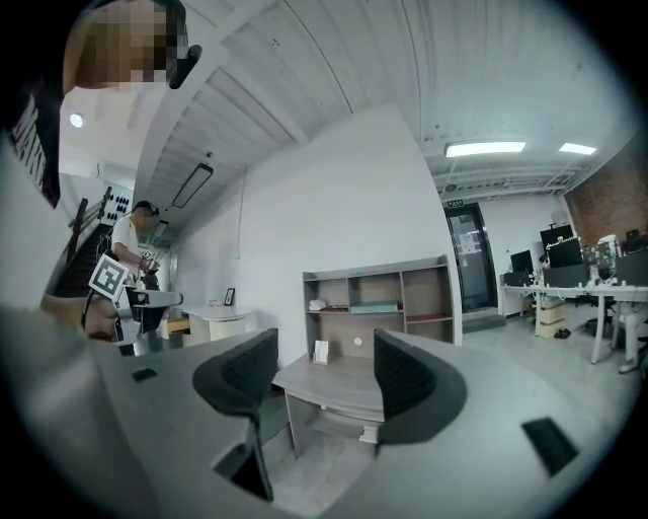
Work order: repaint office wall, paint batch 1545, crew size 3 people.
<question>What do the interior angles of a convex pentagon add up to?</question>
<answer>They add up to 540 degrees.</answer>
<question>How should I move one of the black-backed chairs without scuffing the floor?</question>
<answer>Hold it firmly by the backrest and guide it slowly, lifting it slightly if it drags.</answer>
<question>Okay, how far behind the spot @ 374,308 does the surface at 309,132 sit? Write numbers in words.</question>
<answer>six hundred twenty-six millimetres</answer>
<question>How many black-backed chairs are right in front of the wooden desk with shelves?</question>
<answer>Two chairs.</answer>
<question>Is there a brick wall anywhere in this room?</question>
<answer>Yes, on the right.</answer>
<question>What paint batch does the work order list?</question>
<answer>Batch 1545.</answer>
